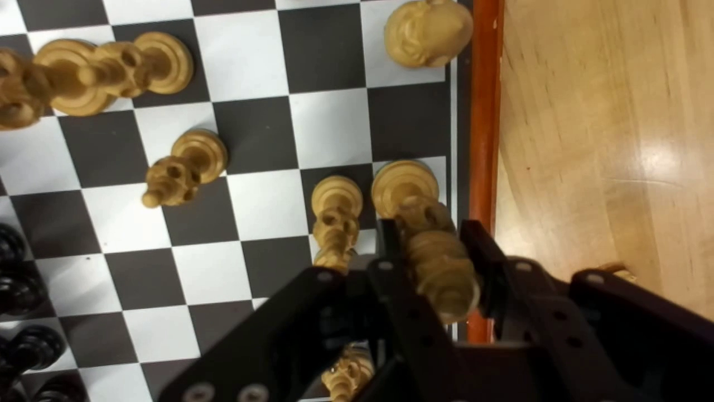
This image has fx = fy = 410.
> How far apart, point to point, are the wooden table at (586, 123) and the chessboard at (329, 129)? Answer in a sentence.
I get 150 millimeters.
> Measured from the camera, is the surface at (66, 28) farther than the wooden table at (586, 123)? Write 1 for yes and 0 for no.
0
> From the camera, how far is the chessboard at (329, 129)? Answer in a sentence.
The depth is 213 millimeters.
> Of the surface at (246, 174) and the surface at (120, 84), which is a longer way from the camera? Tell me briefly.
Looks like the surface at (246, 174).
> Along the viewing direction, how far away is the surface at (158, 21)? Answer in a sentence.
Its depth is about 193 millimeters.
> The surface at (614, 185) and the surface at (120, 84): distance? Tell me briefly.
Roughly 268 millimeters.
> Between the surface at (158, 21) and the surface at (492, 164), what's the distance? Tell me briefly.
Looks like 185 millimeters.
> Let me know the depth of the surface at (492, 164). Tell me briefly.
About 230 millimeters.
